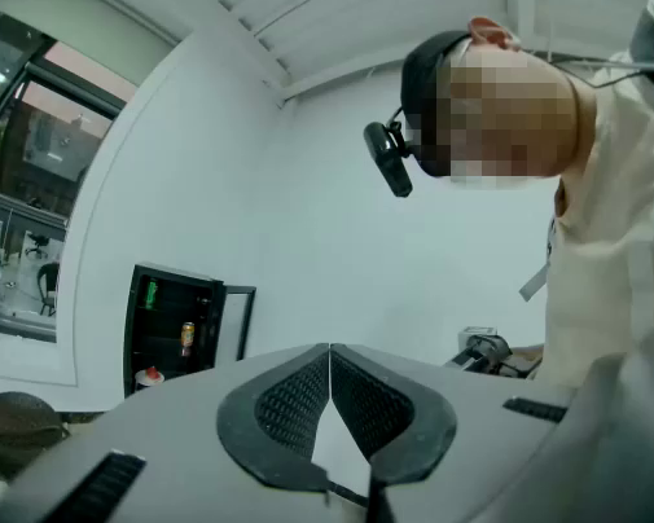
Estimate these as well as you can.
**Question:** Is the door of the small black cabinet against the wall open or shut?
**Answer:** Open

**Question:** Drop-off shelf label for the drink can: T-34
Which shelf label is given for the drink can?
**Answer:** T-34

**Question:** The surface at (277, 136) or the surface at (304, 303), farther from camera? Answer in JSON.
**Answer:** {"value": "surface at (277, 136)"}

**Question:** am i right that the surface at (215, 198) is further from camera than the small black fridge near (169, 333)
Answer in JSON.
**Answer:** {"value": true}

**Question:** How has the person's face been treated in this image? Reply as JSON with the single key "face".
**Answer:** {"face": "pixelated"}

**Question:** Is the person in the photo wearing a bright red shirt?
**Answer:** No, the person's top is a pale cream colour.

